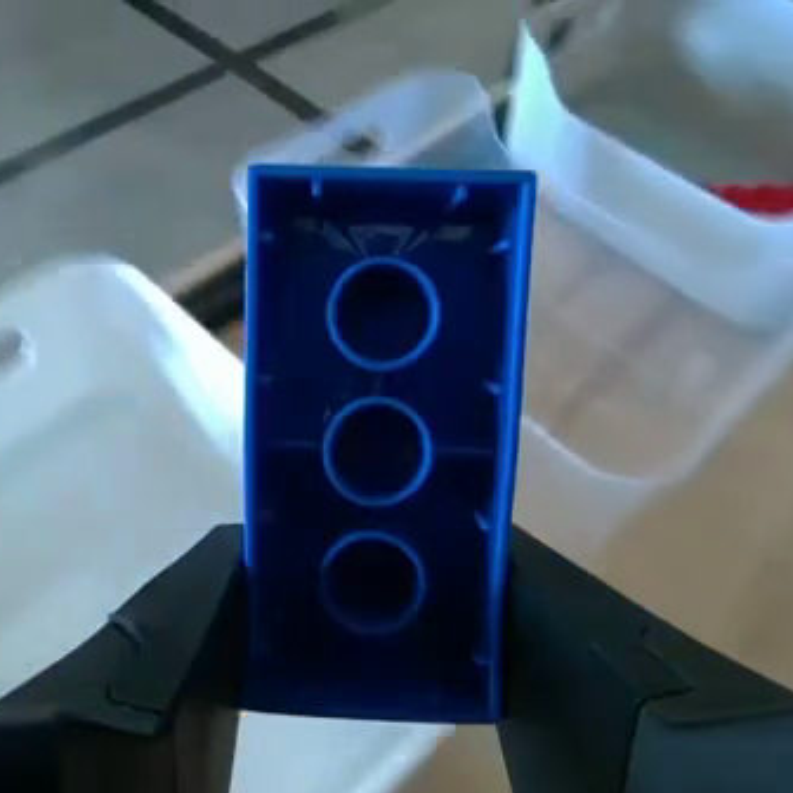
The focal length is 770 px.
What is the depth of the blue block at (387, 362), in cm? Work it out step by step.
Actual size: about 6.2 cm
Opposite edges: (379, 717), (392, 170)
Size in the image = sqrt((392 - 379)^2 + (717 - 170)^2) = 547 px
Distance = focal length * actual size / size in the image = 770 * 6.2 / 547 = 8.7 cm
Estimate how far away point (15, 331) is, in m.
0.272
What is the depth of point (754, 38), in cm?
42.2
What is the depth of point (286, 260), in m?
0.088
